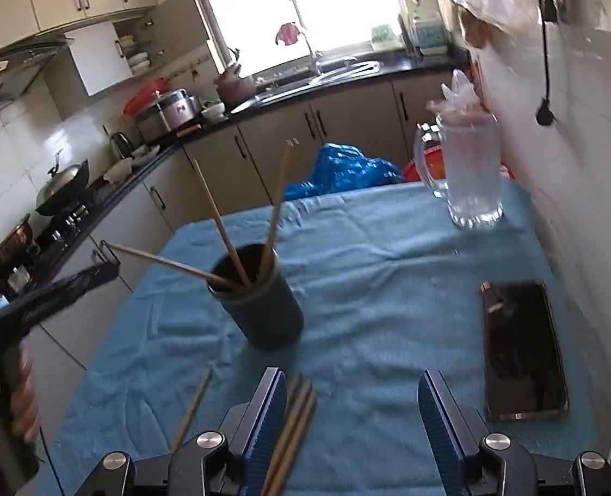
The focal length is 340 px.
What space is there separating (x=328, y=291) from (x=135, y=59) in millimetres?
2144

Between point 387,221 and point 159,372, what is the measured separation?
1.336ft

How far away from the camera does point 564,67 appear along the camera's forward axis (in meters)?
0.361

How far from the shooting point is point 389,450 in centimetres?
24.2

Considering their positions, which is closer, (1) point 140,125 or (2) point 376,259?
(2) point 376,259

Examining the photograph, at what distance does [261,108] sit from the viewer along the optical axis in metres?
1.463

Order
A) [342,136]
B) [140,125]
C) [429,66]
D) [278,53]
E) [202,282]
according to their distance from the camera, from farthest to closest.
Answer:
1. [278,53]
2. [140,125]
3. [342,136]
4. [429,66]
5. [202,282]

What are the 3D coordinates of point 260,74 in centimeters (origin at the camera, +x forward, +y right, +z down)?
(195.0, -32.0, -112.4)

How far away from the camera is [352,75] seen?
1.359m

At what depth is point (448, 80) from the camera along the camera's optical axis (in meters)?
1.174

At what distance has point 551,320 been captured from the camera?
0.261 m

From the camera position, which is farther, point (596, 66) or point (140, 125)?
point (140, 125)

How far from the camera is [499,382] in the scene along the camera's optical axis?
24.5 centimetres

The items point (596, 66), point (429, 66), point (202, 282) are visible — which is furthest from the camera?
point (429, 66)

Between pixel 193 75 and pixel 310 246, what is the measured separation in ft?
6.449

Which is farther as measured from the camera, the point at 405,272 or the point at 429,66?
the point at 429,66

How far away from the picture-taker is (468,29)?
2.394ft

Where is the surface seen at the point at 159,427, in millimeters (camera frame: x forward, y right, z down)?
(342, -189, 211)

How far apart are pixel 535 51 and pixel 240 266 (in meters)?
0.665

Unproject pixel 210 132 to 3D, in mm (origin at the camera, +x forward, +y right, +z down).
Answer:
(1592, -494, -593)

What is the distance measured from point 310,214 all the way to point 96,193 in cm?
130.1

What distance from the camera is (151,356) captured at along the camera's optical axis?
0.450 m

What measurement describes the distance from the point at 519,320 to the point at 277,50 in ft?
6.844
